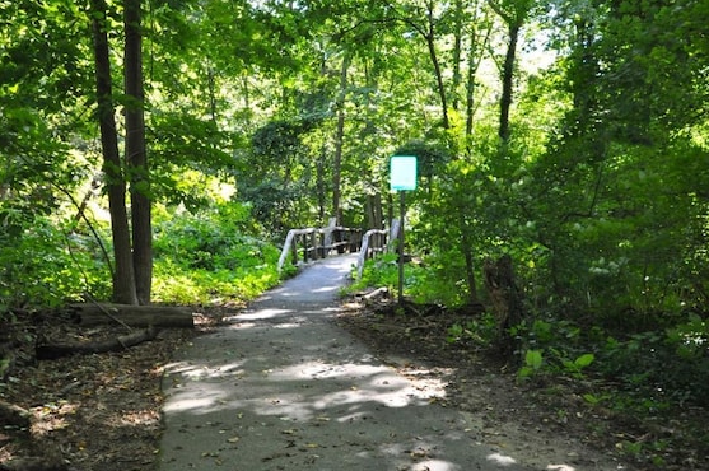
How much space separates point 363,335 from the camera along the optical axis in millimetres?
8370

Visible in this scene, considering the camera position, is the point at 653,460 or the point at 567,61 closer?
the point at 653,460

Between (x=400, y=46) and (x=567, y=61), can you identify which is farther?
(x=400, y=46)

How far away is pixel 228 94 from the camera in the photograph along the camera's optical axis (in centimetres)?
2683

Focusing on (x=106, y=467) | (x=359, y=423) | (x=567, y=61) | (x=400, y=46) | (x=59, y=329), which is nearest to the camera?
(x=106, y=467)

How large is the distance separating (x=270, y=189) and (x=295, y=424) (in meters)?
17.5

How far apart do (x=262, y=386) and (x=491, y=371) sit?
2.41 metres

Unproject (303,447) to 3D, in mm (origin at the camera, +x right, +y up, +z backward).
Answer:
(-350, -1454, -4190)

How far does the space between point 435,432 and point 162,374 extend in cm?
306

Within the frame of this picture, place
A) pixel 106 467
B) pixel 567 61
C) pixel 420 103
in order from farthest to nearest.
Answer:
pixel 420 103, pixel 567 61, pixel 106 467

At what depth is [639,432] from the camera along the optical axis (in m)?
4.54

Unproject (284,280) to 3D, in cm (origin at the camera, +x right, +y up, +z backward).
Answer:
(-179, -115, -1557)

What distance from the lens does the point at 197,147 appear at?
331 inches

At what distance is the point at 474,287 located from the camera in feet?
30.0

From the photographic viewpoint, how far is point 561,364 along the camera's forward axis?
244 inches

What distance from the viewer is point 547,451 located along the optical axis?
4.19 m

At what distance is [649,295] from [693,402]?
1.92 metres

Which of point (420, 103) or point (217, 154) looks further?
point (420, 103)

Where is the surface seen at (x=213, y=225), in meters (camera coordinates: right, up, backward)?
(-3.94, 0.27, -16.95)

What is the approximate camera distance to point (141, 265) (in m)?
9.17

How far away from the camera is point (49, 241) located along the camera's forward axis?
8.55 metres

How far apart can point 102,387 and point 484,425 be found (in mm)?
3483

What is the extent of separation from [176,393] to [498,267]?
3.73 m
